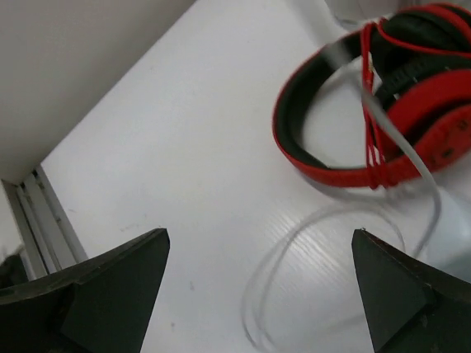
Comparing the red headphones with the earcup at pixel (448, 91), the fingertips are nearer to the earcup.
